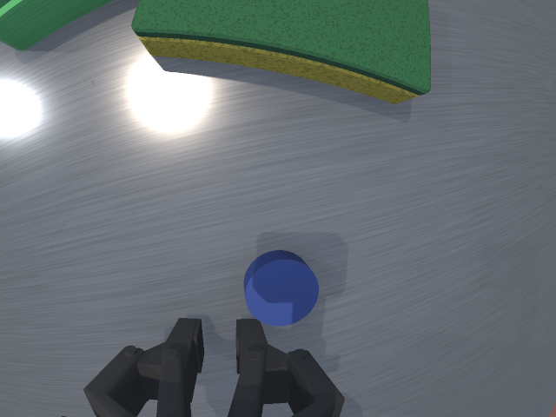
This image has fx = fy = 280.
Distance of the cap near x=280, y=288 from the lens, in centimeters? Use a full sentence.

Relative to the camera, the cap near x=280, y=288 sits at a depth of 10.8 cm.

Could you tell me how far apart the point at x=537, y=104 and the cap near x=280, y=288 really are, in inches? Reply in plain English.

Straight-line distance, the point at x=537, y=104 to the cap near x=280, y=288: 8.9 in.

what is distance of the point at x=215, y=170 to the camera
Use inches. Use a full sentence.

The camera is separated from the point at x=215, y=170 by 4.3 in.

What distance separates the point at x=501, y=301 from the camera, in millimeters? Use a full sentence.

The camera is separated from the point at x=501, y=301 by 154 mm.

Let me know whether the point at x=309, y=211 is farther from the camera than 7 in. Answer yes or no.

no

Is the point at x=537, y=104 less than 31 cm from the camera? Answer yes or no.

yes

